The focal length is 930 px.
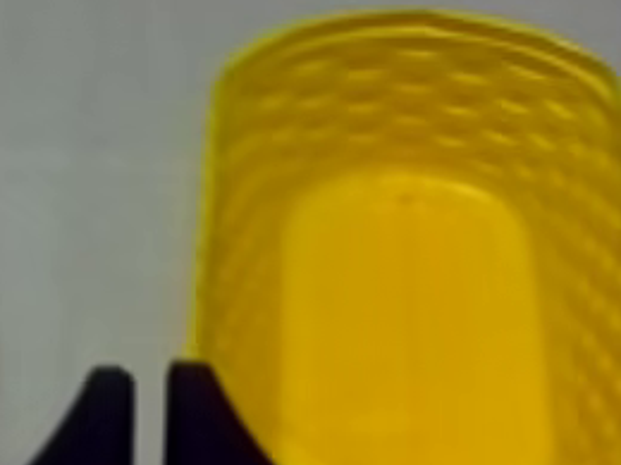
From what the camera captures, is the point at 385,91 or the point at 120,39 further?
the point at 120,39

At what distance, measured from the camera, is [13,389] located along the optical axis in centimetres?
41.3

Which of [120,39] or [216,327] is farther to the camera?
[120,39]

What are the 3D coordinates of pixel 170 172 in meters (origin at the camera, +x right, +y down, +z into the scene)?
(-0.072, -0.031, 0.477)

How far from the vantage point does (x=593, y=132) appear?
40.5 cm

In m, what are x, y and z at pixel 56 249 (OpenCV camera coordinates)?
(-0.127, 0.009, 0.453)

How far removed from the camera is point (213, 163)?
14.14 inches

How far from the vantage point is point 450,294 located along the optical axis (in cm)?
44.2

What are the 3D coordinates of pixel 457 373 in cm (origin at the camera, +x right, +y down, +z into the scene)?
(6.8, 6.4, 42.1)

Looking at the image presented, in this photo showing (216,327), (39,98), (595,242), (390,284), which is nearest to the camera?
(216,327)

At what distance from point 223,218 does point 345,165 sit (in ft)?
0.351

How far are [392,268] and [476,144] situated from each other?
0.243ft

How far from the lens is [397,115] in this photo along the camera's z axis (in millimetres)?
447

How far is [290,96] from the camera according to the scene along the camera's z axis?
16.31 inches

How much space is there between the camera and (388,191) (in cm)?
46.8

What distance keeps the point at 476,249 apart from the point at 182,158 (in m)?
0.159

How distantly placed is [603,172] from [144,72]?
258 millimetres

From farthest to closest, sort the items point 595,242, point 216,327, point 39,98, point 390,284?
point 39,98 → point 390,284 → point 595,242 → point 216,327

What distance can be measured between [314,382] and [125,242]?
0.120 meters

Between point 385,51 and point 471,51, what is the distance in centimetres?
3.9

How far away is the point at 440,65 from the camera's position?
41.8cm

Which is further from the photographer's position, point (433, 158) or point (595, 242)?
point (433, 158)

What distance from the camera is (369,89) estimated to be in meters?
0.430
